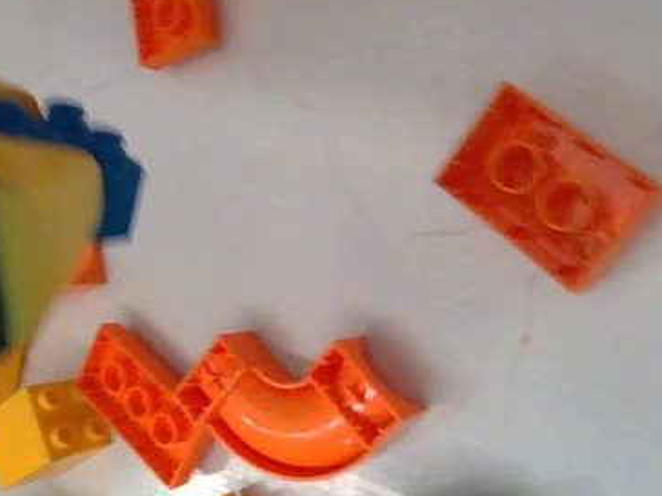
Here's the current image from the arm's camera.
Which side of the image would the flat orange brick near (550, 186) move toward on its way to the orange arch, the left or the right?

Left

Toward the flat orange brick near (550, 186) in the image: is the orange arch moved up or down?

Up

Check this for me: is the flat orange brick near (550, 186) wider than 0.7 inches?

Yes

